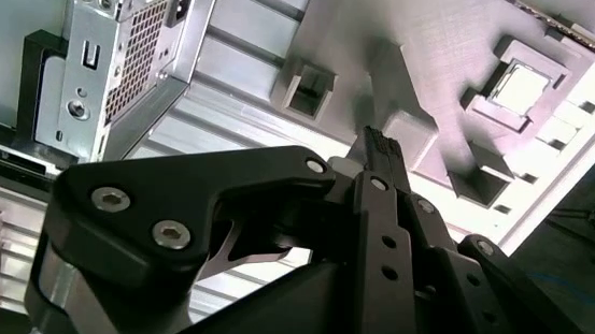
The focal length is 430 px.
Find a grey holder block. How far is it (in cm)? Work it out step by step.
Position in the image: (491, 176)
Edge pixels: (466, 198), (497, 153)
Apparent size = √((497 - 466)² + (198 - 153)²) = 55 px
True size ≈ 4.9 cm
Distance = focal length × true size / apparent size = 430 × 4.9 / 55 = 38.3 cm
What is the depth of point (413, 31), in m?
0.320
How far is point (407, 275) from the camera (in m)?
0.088
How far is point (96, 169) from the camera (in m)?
0.079
